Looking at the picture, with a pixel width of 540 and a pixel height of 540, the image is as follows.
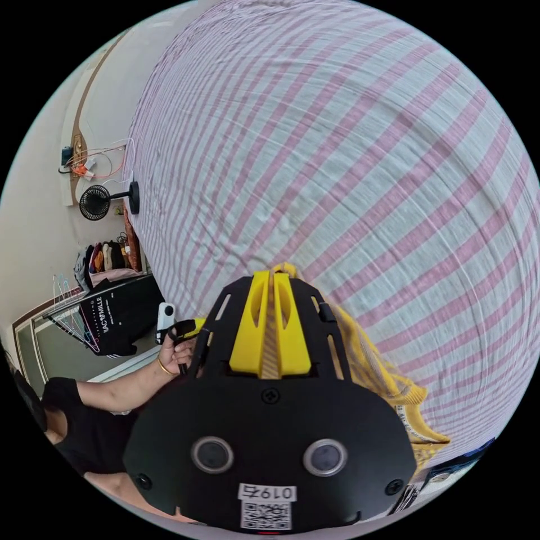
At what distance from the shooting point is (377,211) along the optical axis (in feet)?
0.413

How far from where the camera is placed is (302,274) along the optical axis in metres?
0.202

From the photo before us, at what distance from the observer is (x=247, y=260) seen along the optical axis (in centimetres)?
25.8

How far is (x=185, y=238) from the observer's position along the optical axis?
37.1cm

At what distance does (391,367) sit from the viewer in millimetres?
144

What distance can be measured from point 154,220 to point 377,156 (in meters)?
0.742

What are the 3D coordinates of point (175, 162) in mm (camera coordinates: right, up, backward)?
(-261, 298, -307)

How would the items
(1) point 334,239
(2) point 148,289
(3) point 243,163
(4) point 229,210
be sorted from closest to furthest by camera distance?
1. (1) point 334,239
2. (3) point 243,163
3. (4) point 229,210
4. (2) point 148,289

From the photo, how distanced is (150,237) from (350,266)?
842mm

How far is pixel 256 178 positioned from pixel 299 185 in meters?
0.069

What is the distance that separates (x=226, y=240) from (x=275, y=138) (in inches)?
7.30

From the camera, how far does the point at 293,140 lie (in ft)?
0.481

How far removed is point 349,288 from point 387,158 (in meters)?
0.144

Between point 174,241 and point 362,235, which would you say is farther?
point 174,241

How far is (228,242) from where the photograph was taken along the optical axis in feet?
0.902

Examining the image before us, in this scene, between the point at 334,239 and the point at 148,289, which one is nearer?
the point at 334,239

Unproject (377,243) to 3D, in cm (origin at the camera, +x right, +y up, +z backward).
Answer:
(10.5, 3.2, -13.6)

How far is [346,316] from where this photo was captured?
168 mm

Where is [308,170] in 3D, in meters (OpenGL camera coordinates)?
(0.040, 0.118, -0.152)

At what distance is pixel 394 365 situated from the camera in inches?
5.60

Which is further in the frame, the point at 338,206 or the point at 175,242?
the point at 175,242

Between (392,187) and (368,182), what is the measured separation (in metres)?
0.024

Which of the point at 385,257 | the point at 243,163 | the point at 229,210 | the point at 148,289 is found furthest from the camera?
the point at 148,289
